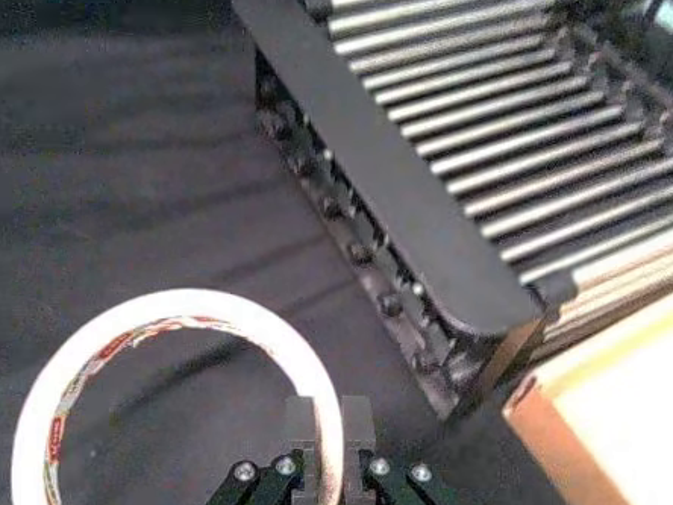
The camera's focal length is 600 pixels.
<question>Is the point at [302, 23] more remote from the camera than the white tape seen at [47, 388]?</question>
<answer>Yes.</answer>
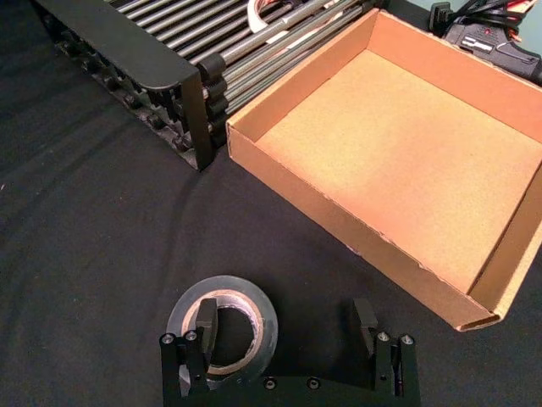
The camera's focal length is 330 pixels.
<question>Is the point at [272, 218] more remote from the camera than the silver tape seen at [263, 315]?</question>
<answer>Yes.</answer>
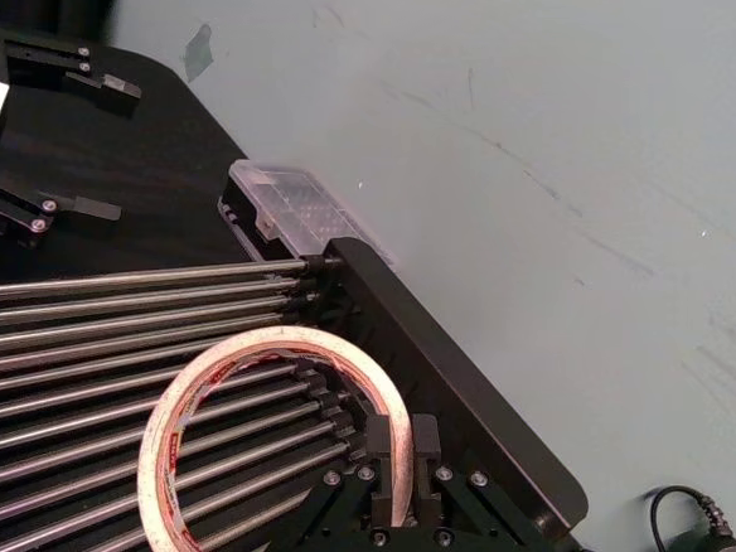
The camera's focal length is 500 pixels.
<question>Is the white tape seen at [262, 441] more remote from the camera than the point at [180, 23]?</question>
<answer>No.</answer>
